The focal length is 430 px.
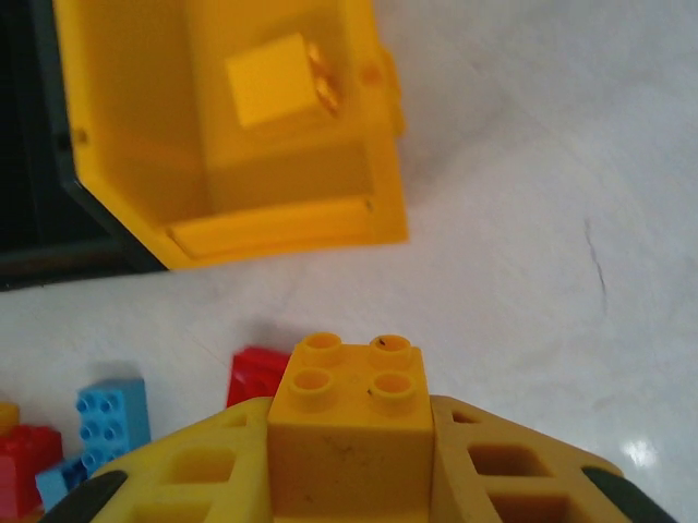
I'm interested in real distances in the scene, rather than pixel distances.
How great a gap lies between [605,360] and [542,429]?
45mm

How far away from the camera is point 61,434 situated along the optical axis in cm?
27.7

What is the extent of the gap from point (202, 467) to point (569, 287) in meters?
0.18

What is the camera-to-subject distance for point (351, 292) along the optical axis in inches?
8.87

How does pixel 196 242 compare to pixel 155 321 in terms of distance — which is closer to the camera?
pixel 196 242

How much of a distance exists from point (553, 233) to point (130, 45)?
0.21m

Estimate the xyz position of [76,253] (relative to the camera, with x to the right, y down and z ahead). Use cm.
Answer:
(-13.4, -0.5, 21.3)

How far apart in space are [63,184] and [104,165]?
20 mm

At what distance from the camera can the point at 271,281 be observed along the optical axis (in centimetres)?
23.6

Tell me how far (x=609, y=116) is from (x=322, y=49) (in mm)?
140

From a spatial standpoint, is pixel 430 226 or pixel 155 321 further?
pixel 155 321

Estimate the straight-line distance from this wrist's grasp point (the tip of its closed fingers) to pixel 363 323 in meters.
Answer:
0.13

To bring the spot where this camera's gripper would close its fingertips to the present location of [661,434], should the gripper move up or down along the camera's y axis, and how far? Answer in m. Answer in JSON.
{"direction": "down", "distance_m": 0.044}

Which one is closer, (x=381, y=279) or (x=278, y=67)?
(x=278, y=67)

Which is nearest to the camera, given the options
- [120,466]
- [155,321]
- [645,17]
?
[120,466]

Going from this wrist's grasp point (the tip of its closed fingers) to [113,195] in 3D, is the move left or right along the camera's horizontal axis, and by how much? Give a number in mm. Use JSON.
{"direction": "left", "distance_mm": 94}

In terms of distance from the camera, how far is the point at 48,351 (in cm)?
27.5

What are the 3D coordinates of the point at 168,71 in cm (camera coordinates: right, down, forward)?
(-8.9, -9.7, 21.6)

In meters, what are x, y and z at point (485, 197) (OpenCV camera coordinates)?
(0.069, -0.032, 0.207)

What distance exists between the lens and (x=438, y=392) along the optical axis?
222 mm

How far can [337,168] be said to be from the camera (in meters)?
0.22

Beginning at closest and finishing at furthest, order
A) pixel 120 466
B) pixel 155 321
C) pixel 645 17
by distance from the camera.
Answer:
pixel 120 466 → pixel 645 17 → pixel 155 321

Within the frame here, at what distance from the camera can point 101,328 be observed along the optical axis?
10.40 inches

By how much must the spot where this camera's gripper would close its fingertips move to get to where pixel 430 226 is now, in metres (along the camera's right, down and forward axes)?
(0.041, -0.053, 0.121)

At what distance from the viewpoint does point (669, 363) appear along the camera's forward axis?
0.19m

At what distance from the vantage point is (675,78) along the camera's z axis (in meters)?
0.18

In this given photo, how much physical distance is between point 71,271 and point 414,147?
19.0cm
